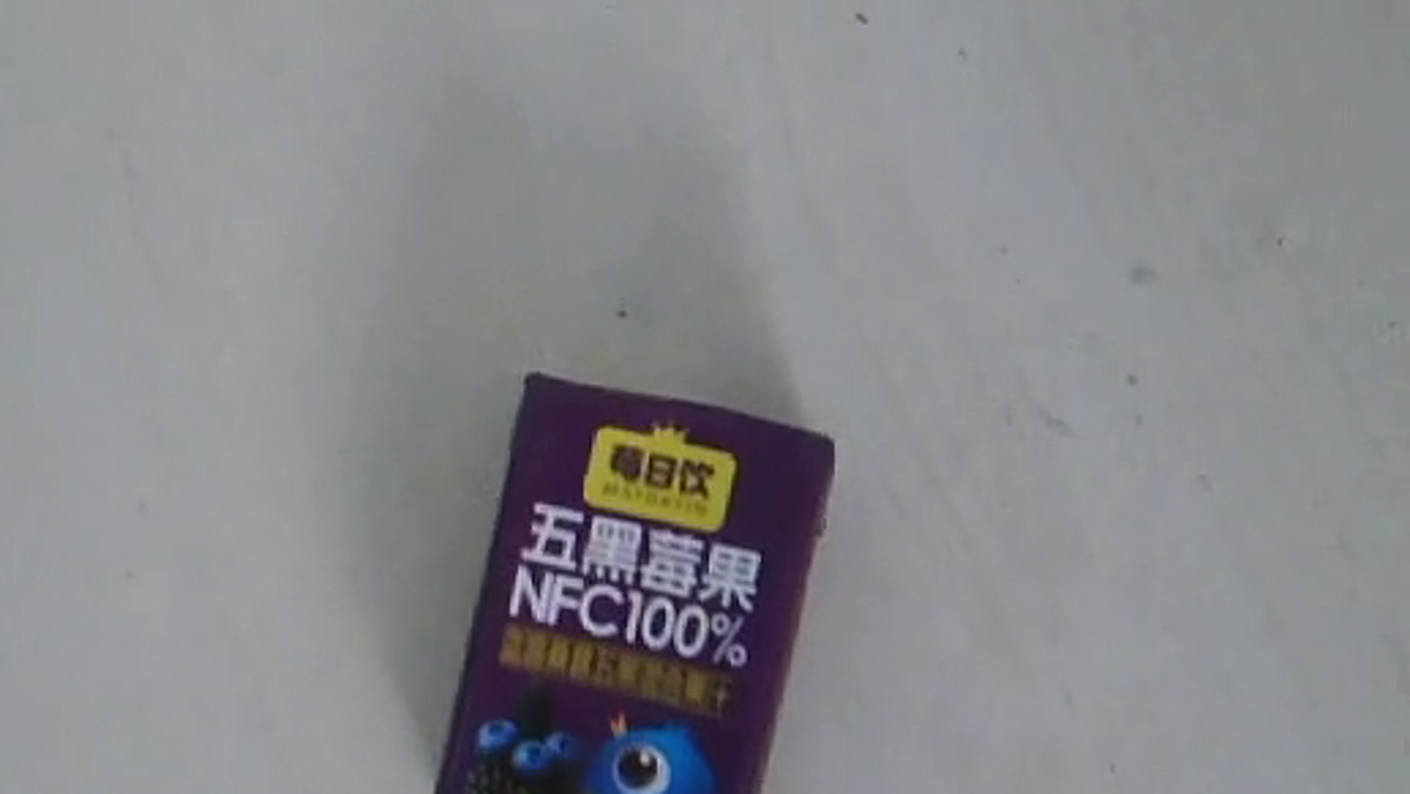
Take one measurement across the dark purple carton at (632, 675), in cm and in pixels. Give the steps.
Real span ≈ 5.0 cm
Edges: (471, 637), (779, 710)
Span in the image = √((779 - 471)² + (710 - 637)²) = 317 px
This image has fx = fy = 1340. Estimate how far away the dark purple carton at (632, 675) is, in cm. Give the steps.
Distance from the camera = focal length × real span / span in the image = 1340 × 5.0 / 317 = 21.1 cm
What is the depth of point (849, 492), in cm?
24.2
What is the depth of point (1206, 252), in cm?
23.5
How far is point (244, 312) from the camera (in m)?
0.258
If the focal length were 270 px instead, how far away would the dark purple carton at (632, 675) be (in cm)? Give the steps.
Distance from the camera = focal length × real span / span in the image = 270 × 5.0 / 317 = 4.3 cm
